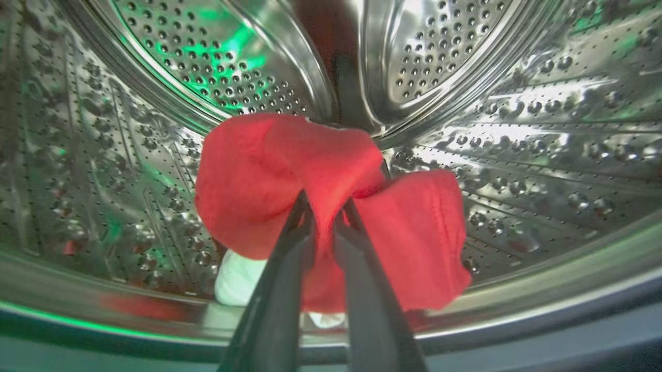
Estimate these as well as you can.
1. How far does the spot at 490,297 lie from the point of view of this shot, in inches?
5.7 inches.
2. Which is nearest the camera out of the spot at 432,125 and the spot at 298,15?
The spot at 298,15.
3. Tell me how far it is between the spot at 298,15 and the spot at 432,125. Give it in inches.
9.3 inches.
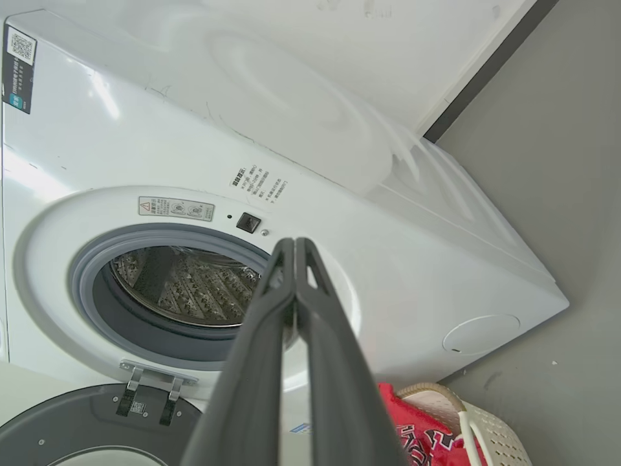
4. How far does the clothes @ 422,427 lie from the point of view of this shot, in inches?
20.8 inches.
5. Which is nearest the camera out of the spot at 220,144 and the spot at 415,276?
The spot at 220,144.
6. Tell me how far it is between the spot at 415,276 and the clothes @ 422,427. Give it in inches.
11.6 inches.
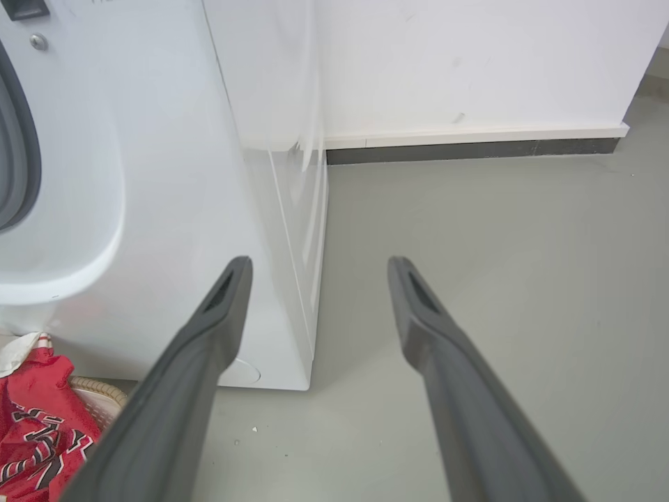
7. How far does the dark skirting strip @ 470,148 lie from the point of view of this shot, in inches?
33.2 inches.
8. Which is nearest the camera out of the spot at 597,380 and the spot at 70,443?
The spot at 70,443.
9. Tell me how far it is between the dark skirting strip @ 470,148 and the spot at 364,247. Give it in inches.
15.3 inches.
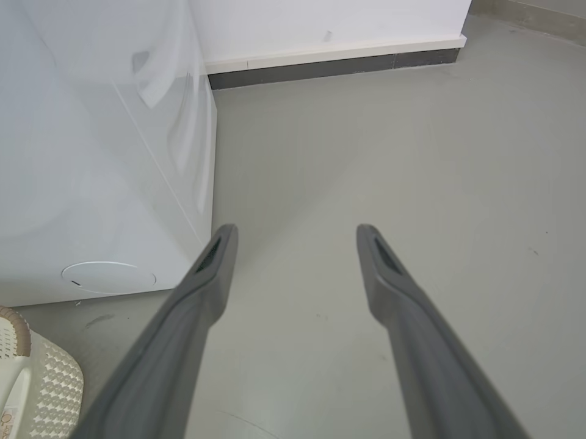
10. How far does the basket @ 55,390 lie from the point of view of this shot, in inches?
13.1 inches.
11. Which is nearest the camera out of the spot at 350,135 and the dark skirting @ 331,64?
The spot at 350,135.
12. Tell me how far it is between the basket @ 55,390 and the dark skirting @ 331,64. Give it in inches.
34.1 inches.
